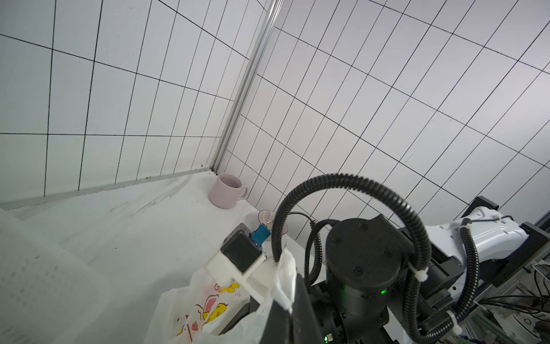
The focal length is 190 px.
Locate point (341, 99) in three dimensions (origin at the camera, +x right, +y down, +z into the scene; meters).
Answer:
(0.196, -0.235, 0.661)

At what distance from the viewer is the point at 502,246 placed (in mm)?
263

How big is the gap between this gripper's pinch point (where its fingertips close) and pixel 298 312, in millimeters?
27

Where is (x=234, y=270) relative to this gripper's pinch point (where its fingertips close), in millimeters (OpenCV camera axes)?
(-44, 31, 76)

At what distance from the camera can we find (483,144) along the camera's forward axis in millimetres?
530

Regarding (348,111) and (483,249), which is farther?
(348,111)

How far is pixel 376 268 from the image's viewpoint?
5.67 inches

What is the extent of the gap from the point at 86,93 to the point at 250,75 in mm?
505

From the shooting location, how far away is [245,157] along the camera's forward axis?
84.6 centimetres

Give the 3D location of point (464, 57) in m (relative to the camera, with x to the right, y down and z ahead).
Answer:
(0.488, -0.294, 0.524)

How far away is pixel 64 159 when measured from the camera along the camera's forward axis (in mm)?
441

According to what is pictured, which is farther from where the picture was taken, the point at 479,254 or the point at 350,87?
the point at 350,87

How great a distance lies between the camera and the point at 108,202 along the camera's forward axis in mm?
481

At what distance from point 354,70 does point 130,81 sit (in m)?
0.637

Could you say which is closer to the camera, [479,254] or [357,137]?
[479,254]

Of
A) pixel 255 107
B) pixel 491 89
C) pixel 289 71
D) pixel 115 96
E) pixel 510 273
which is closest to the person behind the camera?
pixel 510 273

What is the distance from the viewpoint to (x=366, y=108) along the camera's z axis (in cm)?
63.5

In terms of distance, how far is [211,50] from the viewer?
60.5 centimetres

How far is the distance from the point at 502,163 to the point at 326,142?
477 millimetres

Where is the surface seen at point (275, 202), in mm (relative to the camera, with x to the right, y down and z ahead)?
(-36, 117, 816)

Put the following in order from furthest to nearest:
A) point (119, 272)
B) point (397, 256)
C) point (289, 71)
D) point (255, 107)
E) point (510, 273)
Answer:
1. point (255, 107)
2. point (289, 71)
3. point (119, 272)
4. point (510, 273)
5. point (397, 256)

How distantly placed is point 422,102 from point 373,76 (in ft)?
0.532

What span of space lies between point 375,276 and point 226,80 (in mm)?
751

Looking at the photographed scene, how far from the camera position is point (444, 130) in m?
0.562

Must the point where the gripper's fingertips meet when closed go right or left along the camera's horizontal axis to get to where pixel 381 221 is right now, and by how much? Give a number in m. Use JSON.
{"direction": "right", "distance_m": 0.087}

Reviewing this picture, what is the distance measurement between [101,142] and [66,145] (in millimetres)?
61

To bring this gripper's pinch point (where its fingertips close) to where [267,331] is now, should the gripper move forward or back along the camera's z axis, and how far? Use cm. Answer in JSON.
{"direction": "back", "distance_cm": 3.3}
